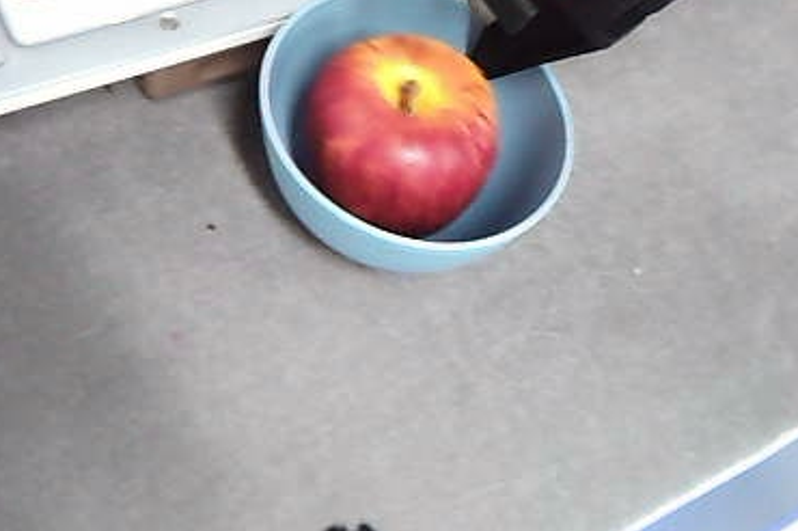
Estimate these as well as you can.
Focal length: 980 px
Pushed sideways the short way to the frame's border, which border does the bowl at (527, 184) hit, left or right?
right
Should the camera pan right to bring the bowl at (527, 184) to the centre of the shot?
yes
